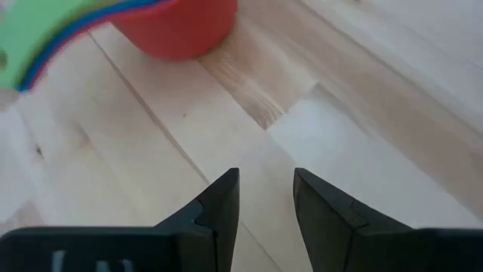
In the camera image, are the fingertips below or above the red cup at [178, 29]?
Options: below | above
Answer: below
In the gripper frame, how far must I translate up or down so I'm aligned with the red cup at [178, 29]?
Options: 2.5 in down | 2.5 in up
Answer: 2.5 in up
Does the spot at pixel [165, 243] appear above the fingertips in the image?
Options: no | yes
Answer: no
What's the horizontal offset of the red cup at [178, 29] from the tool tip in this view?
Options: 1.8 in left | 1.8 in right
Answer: 1.8 in left
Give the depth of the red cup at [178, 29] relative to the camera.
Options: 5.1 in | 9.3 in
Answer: 5.1 in
